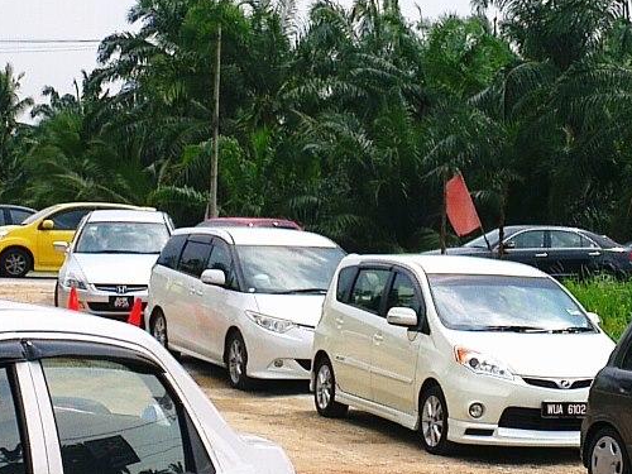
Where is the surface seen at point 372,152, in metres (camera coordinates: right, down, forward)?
(1.55, -2.33, 42.42)

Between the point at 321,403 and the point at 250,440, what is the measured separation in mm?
9907

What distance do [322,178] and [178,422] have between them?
3931cm

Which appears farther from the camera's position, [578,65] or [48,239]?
[578,65]

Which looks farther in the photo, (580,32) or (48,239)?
(580,32)

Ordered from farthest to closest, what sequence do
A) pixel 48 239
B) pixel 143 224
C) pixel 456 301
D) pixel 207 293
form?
1. pixel 48 239
2. pixel 143 224
3. pixel 207 293
4. pixel 456 301

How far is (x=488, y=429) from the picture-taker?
503 inches

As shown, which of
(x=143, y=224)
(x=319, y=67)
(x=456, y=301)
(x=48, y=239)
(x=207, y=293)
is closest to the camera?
(x=456, y=301)

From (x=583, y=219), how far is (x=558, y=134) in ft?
8.22

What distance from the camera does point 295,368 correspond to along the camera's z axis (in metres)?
16.3

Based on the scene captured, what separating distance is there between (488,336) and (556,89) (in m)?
29.5

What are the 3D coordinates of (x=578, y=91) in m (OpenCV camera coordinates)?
(7.12, -3.94, 41.77)

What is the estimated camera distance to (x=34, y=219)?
33.1 m

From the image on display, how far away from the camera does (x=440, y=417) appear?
13.2m

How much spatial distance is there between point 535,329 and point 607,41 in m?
30.5

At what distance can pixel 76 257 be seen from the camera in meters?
21.3

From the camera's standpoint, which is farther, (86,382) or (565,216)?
(565,216)

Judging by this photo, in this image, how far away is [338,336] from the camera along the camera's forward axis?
1493 centimetres

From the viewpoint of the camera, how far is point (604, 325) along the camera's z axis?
66.6ft

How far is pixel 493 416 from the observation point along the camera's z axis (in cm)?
1278

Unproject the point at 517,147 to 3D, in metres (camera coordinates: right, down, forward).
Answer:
(5.71, -2.54, 43.61)

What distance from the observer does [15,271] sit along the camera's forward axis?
31.3 metres

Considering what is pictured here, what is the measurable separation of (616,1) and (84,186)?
18024 millimetres
